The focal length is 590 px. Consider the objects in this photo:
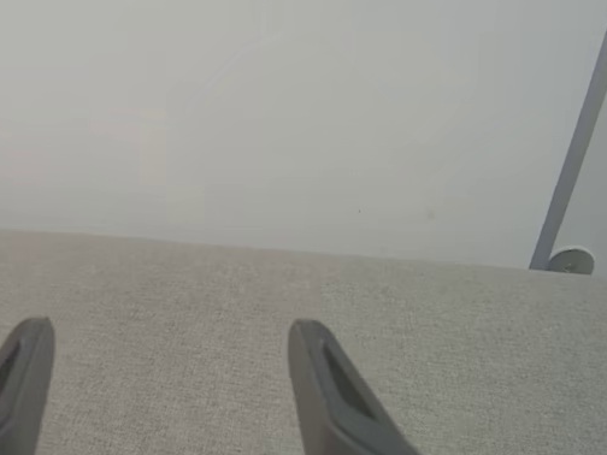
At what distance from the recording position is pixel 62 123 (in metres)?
0.56

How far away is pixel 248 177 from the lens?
592 millimetres

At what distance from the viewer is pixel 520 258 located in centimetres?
63.1

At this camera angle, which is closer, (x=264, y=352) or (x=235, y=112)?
(x=264, y=352)

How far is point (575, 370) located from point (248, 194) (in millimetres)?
335

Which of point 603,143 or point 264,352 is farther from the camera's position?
point 603,143

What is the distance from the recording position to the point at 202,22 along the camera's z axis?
20.27 inches

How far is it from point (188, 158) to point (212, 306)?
261 mm

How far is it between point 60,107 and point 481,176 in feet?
1.31

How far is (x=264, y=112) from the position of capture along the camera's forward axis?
55.8 cm

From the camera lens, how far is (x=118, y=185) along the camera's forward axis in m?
0.60

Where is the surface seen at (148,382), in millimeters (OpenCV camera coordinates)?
(-77, 79, 291)

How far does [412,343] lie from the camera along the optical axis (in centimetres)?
34.8

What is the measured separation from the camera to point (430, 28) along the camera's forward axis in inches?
20.48

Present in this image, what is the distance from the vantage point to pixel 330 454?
8.6 cm

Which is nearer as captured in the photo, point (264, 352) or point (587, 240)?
point (264, 352)

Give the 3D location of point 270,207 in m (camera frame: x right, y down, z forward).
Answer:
(-0.034, -0.019, 0.607)

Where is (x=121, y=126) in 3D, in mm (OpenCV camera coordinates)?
(-177, -99, 565)

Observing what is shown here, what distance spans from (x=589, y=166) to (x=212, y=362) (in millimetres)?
473

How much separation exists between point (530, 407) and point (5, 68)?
509 millimetres

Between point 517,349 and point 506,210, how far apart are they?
27.0 cm
